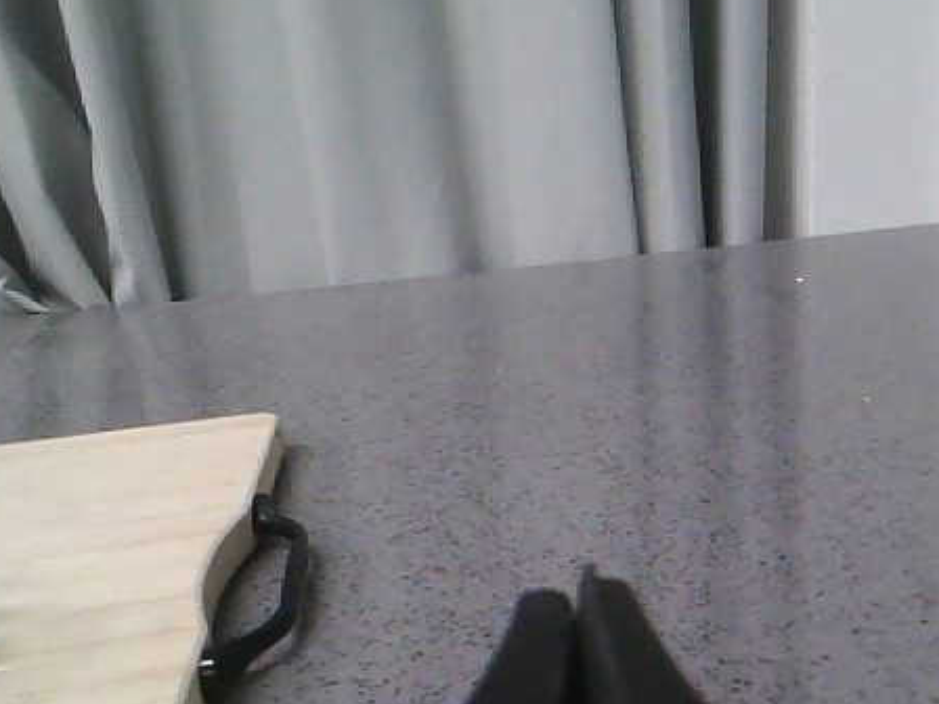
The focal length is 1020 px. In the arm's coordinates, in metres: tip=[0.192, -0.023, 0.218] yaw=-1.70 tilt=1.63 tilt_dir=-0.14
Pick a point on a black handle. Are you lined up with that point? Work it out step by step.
Black handle: at (296, 583)
Going straight down, the gripper lands: below the picture
Gap right in the picture ≈ -0.101 m
Gap up in the picture ≈ 0.197 m
Picture right, in the arm's axes = (cos(yaw), sin(yaw)) = (cos(-1.70), sin(-1.70)) = (-0.129, -0.992)
Picture up, in the arm's axes = (-sin(yaw), cos(yaw)) = (0.992, -0.129)
Move = gap right × picture right + gap up × picture up = -0.101 × (-0.129, -0.992) + 0.197 × (0.992, -0.129) = (0.208, 0.075) m
New position = tip + move = (0.192, -0.023) + (0.208, 0.075) = (0.400, 0.052) m
Length of the move = √(0.208² + 0.075²) = 0.221 m
Lined up (within 0.02 m)? 0.221 ≥ 0.02, so no
